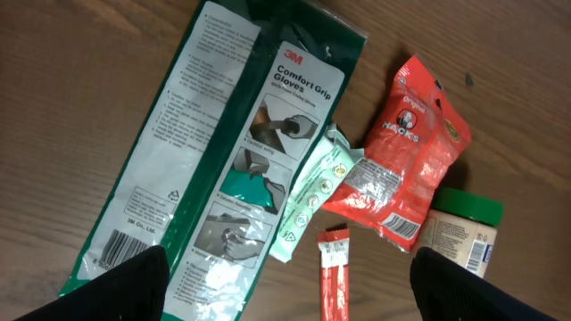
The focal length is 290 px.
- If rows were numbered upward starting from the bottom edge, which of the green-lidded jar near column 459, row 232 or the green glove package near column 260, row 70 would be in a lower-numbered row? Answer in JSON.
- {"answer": "the green-lidded jar"}
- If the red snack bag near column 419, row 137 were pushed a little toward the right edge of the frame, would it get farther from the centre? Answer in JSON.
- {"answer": "yes"}
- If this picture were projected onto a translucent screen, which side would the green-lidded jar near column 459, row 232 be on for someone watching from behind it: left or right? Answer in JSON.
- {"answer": "left"}
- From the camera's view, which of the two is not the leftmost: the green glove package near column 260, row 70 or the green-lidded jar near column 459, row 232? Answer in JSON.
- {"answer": "the green-lidded jar"}
